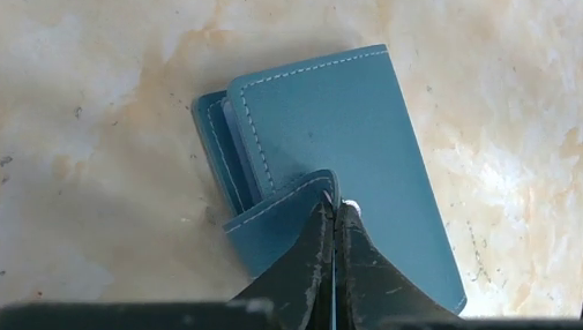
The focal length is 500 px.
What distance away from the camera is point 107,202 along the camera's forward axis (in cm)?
14.7

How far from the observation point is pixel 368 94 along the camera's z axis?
6.95 inches

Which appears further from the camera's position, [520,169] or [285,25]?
[520,169]

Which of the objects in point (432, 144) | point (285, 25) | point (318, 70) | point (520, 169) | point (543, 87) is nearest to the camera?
point (318, 70)

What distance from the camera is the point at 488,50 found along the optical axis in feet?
0.823

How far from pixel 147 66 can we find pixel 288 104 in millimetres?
45

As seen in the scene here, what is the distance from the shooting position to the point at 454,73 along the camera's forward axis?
0.234m

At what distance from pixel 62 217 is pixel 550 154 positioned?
24.6 cm

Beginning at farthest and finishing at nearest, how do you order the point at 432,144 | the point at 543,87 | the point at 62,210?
the point at 543,87 > the point at 432,144 > the point at 62,210

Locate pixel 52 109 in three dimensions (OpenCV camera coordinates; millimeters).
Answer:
(-65, -16, 142)

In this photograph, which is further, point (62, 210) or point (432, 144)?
point (432, 144)

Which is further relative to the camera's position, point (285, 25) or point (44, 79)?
point (285, 25)

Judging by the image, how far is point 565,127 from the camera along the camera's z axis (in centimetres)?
28.2

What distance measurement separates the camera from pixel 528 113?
26.4 centimetres

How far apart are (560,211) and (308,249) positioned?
0.724 ft

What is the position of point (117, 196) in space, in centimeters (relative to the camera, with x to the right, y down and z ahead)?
(-5.0, 0.9, 14.8)

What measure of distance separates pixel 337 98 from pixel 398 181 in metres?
0.039

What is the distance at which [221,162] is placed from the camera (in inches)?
6.44

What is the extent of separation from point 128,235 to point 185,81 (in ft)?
0.168

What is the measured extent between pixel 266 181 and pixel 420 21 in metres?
0.124

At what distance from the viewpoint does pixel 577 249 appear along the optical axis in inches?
10.81

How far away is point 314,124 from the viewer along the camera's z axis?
161mm

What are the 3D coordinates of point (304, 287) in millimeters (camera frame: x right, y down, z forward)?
(2, 21, 86)
